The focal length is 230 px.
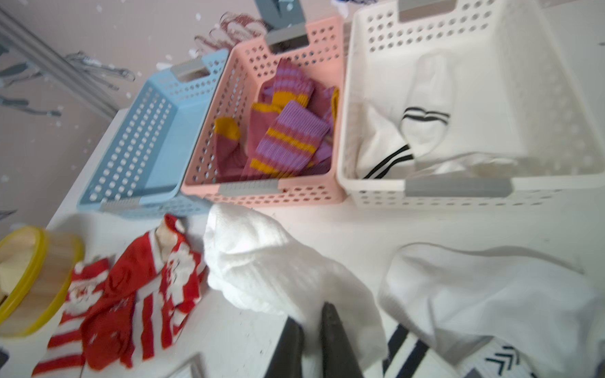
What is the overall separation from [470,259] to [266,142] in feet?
0.907

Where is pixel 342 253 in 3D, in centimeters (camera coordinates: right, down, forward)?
(5.0, 7.4, 28.1)

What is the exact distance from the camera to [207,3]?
1.470 feet

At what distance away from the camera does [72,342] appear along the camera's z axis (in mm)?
352

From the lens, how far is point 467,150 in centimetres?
28.1

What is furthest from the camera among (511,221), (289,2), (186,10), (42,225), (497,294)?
(42,225)

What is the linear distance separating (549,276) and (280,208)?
291 millimetres

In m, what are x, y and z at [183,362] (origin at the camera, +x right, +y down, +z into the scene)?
(-0.145, 0.197, 0.291)

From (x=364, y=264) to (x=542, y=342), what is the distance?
154 mm

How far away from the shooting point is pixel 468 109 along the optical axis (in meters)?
0.302

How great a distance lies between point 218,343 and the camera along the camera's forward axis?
286mm

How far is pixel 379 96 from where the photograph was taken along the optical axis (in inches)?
14.32

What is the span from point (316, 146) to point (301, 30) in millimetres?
210

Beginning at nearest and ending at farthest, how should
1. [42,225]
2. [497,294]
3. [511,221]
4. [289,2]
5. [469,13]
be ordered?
[497,294] < [511,221] < [469,13] < [289,2] < [42,225]

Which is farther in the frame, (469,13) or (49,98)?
(49,98)

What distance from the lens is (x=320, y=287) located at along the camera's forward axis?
3.61 inches

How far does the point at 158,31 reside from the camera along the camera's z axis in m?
0.507

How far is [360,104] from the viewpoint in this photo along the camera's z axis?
0.342m

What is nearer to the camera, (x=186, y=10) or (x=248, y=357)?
(x=248, y=357)

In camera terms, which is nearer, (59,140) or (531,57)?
(531,57)

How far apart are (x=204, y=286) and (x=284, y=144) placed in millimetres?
216

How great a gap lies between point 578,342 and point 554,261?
6.2cm

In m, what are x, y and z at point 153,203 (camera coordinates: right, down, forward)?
(-0.206, 0.019, 0.327)
